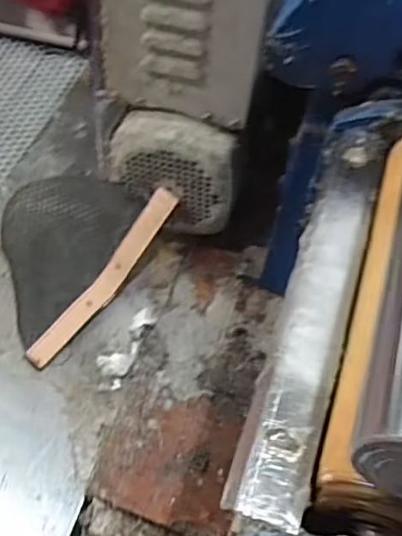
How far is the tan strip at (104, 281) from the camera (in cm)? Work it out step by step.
Endpoints: (174, 194), (35, 366)
True size ≈ 23.0 cm
Size in pixels = √((174 − 35)² + (366 − 194)²) = 221 px
Focal length ≈ 570 px
Distance = focal length × true size / size in pixels = 570 × 23.0 / 221 = 59.3 cm
